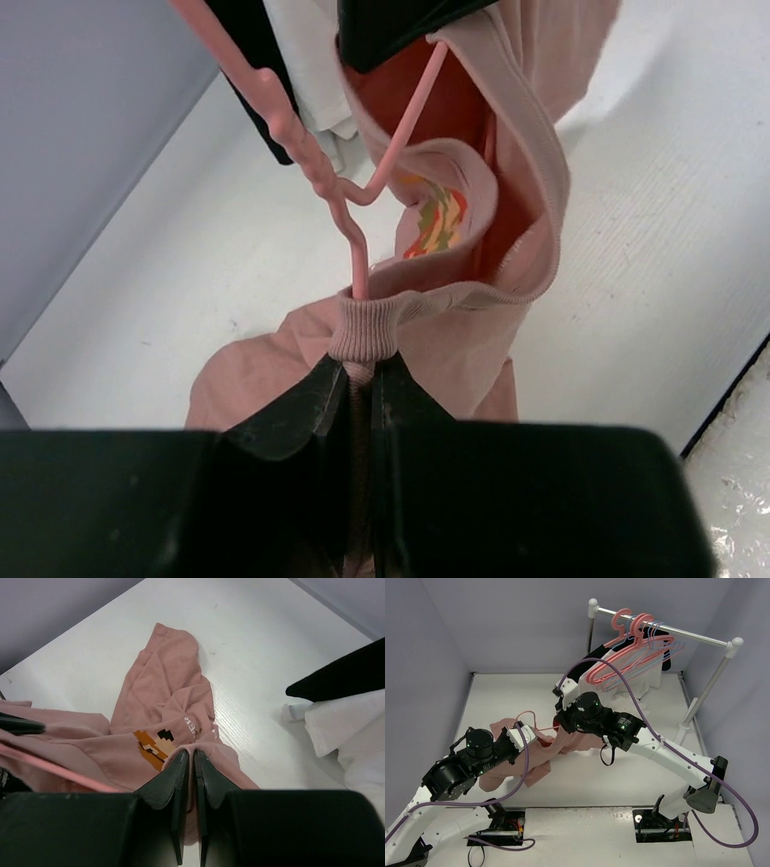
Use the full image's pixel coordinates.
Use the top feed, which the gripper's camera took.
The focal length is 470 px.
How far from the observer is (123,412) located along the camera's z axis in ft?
1.825

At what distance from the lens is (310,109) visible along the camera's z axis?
0.450 m

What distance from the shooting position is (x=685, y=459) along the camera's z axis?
1.29 inches

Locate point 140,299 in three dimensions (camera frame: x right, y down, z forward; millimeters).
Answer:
(-303, 3, 592)

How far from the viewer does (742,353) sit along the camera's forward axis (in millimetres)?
354

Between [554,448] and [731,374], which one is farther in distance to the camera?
[731,374]

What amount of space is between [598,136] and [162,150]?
0.548 metres

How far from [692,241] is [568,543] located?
43.7 cm

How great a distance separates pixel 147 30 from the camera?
0.600 m

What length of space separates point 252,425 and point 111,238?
0.664m

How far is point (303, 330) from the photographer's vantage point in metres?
0.467

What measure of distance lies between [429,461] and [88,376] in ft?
2.206

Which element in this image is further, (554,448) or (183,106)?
(183,106)

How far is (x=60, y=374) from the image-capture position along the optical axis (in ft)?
2.000

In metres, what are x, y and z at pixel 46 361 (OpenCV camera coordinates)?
(-0.449, 0.088, 0.626)

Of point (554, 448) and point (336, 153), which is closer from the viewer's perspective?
point (554, 448)

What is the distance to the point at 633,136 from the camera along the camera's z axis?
423 millimetres
